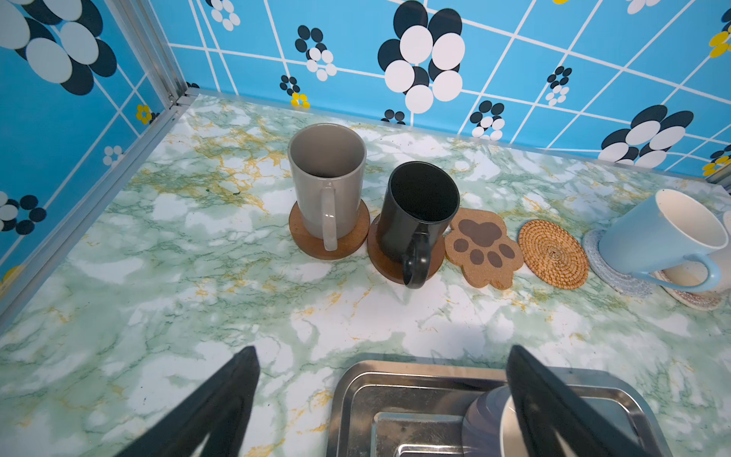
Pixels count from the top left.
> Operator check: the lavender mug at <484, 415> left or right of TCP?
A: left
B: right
B
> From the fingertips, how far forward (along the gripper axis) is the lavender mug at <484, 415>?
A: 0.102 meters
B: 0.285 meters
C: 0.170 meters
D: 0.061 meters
D
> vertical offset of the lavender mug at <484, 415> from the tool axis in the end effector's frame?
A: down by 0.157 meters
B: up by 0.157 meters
A
